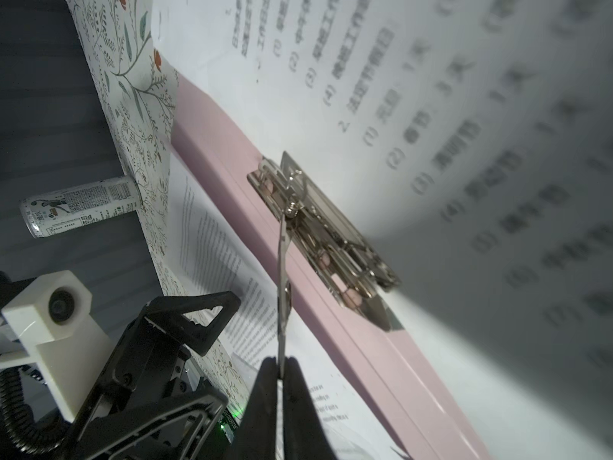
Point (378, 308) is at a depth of 10 centimeters.
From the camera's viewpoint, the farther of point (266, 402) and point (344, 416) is point (344, 416).
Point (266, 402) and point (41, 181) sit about 58 centimeters from each other.
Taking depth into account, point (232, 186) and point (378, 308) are 10 centimeters apart.
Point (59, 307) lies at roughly 15 centimeters from the camera.
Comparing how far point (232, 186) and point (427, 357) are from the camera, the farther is point (232, 186).
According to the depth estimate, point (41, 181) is 41 centimeters from the camera.
